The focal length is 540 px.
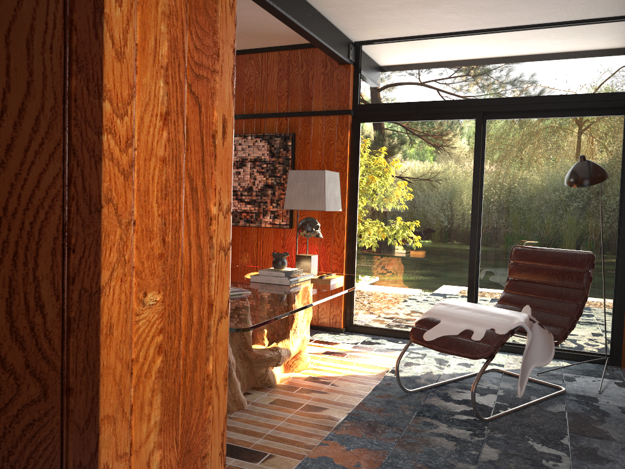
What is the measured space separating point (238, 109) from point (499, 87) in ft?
7.75

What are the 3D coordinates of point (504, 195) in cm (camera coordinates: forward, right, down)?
(437, 155, -31)

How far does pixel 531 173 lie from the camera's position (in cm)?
428

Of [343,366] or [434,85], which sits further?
[434,85]

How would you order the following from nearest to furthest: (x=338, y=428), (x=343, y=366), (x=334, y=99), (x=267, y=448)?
1. (x=267, y=448)
2. (x=338, y=428)
3. (x=343, y=366)
4. (x=334, y=99)

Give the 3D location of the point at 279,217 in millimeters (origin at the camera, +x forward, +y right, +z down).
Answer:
(4965, -300, -160)

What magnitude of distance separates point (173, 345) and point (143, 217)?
225mm

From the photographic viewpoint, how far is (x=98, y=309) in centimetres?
74

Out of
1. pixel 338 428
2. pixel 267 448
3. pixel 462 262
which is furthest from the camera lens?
pixel 462 262

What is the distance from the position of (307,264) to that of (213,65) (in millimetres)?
2877

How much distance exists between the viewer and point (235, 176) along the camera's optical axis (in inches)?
202

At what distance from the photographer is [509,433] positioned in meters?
2.75

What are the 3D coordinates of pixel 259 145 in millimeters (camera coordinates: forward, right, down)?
(5025, -496, -830)

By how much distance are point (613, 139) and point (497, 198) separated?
930 mm

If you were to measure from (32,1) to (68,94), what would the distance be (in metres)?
0.11

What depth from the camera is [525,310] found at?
3.65 metres

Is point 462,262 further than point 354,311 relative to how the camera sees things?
No

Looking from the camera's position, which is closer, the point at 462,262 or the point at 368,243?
the point at 462,262

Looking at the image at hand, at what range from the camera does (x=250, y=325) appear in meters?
2.17

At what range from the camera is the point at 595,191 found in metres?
4.11

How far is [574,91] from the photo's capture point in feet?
13.5

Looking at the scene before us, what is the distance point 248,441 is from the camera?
2.56 metres

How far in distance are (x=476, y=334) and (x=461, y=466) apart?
0.80 metres
